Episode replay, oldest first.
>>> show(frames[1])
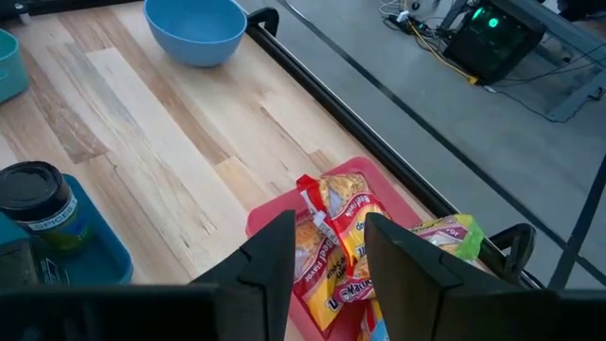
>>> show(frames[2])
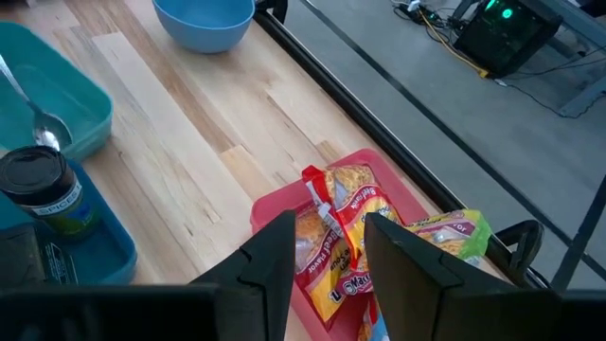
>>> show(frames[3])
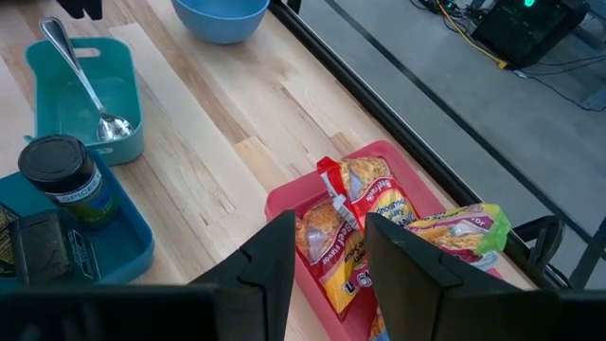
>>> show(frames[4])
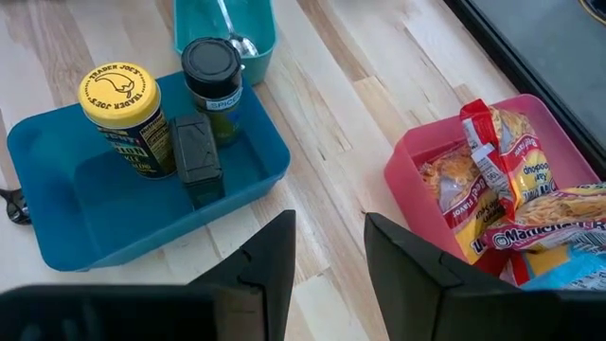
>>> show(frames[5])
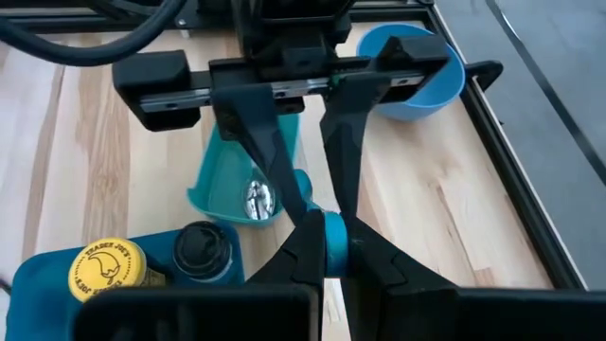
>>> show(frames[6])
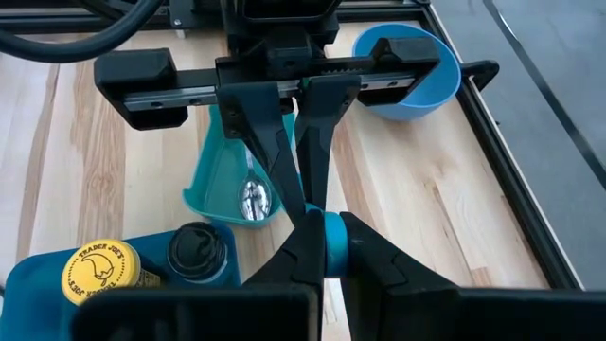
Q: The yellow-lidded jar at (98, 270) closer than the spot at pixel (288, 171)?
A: no
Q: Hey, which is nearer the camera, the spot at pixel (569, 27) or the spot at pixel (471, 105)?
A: spot at pixel (471, 105)
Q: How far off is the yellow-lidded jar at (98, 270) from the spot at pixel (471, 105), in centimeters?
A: 50.5
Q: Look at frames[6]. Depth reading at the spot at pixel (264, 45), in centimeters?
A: 16.2
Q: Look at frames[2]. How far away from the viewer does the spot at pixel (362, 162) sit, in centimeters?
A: 39.0
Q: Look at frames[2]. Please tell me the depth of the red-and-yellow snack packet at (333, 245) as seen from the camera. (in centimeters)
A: 32.7
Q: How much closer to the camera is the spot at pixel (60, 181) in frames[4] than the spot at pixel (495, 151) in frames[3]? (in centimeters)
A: 161.2
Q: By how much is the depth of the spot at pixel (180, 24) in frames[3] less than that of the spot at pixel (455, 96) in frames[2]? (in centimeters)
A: 171.7
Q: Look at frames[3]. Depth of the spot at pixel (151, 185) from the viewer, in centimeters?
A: 35.6
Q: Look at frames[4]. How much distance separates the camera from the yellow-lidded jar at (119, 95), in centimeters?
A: 20.3
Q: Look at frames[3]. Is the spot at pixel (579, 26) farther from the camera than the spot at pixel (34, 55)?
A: yes
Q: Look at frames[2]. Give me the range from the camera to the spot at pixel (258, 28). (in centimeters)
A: 57.1
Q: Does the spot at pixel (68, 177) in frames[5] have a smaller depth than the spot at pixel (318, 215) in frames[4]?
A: no
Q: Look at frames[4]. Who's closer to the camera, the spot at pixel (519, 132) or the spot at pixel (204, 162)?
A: spot at pixel (204, 162)
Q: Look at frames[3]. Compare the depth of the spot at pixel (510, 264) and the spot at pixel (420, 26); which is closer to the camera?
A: spot at pixel (510, 264)
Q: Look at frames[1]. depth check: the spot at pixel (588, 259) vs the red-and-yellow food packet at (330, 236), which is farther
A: spot at pixel (588, 259)
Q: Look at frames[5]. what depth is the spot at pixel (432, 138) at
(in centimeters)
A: 45.0
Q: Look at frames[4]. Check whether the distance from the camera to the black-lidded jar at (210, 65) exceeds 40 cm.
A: no
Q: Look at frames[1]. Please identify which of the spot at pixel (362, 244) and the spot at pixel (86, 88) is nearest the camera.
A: spot at pixel (362, 244)
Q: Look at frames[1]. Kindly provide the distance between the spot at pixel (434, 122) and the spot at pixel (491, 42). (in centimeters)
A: 90.3
